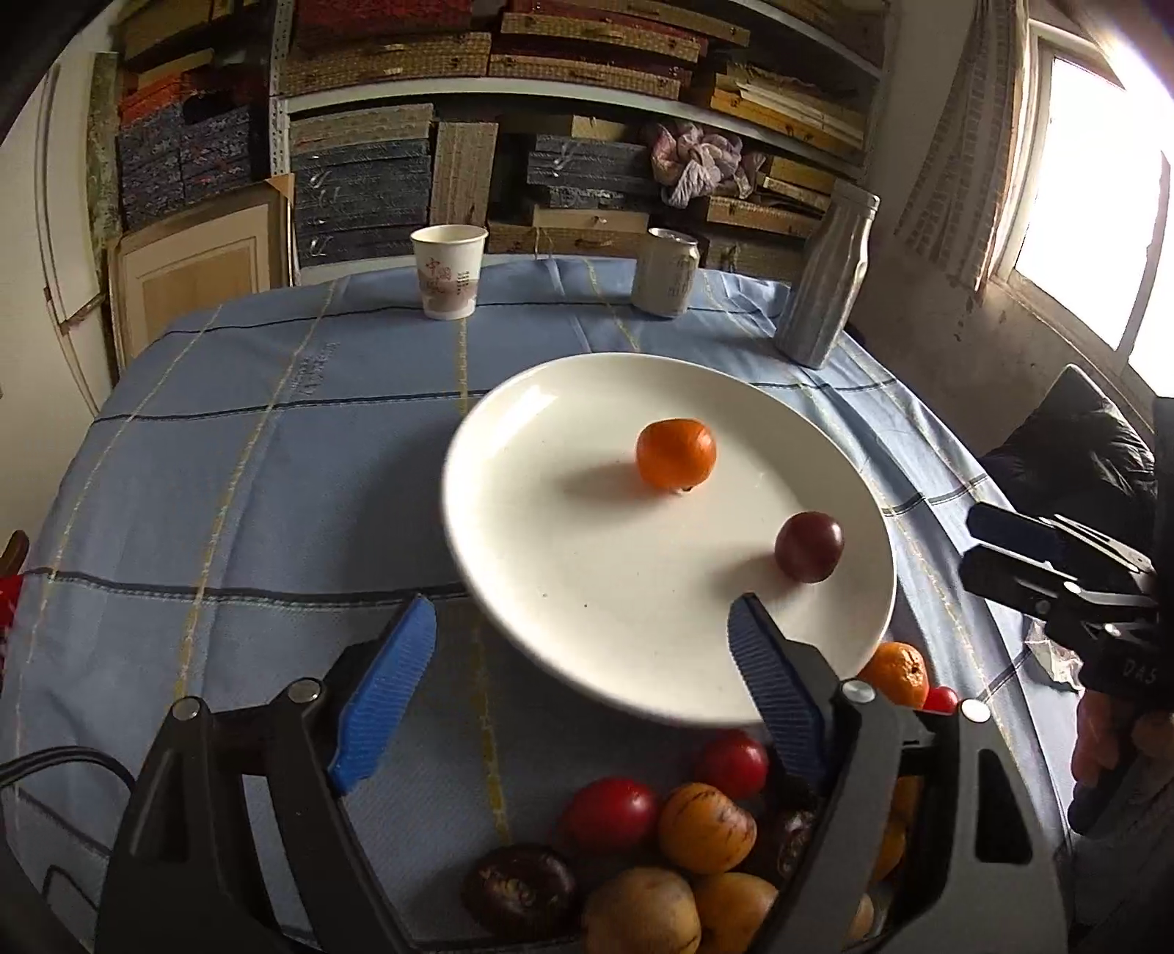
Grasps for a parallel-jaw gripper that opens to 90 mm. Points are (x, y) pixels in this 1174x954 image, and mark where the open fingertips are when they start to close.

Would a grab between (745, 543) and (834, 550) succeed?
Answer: Yes

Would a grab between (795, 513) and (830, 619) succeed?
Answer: Yes

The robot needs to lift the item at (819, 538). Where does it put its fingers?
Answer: [[758, 528], [835, 594]]

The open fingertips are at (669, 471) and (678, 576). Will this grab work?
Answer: No

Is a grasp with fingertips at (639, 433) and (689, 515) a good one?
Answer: Yes

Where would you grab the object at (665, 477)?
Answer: [[625, 481], [720, 470]]

